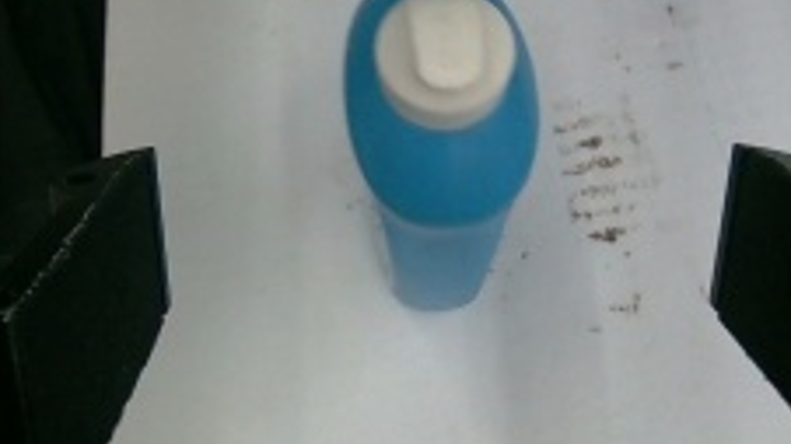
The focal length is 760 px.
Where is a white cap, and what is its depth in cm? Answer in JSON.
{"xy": [446, 40], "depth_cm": 17.0}
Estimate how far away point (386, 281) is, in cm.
35.1
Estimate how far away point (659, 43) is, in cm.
38.4
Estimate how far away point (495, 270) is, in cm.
34.9
